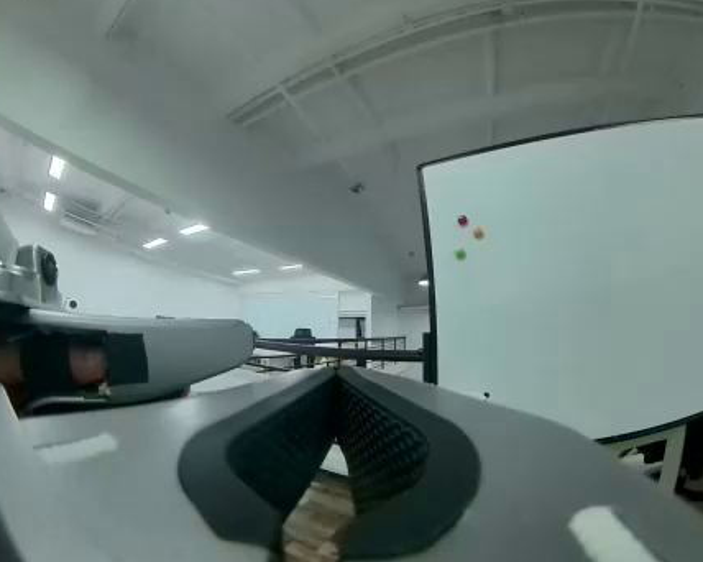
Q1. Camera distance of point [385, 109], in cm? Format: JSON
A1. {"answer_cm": 256.0}

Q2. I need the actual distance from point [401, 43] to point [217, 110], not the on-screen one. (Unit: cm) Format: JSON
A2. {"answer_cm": 224.0}

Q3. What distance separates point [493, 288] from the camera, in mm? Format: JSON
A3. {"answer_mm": 624}

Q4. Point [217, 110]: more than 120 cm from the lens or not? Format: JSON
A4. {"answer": true}

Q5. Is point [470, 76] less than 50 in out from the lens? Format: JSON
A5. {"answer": false}

